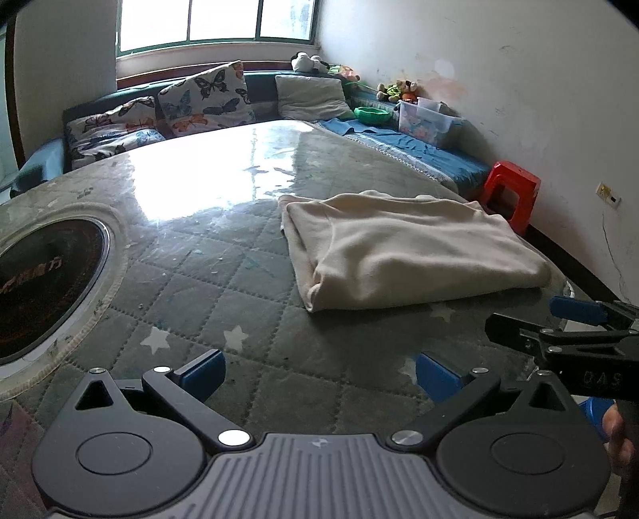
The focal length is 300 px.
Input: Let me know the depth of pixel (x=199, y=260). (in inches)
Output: 9.4 in.
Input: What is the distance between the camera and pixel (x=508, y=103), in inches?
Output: 54.6 in.
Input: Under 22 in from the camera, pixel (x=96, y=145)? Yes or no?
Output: No.
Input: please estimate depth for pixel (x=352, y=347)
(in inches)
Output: 7.4 in.
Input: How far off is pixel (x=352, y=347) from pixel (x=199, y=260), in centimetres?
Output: 14.7 cm.
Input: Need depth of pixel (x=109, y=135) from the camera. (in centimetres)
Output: 124.7 cm.
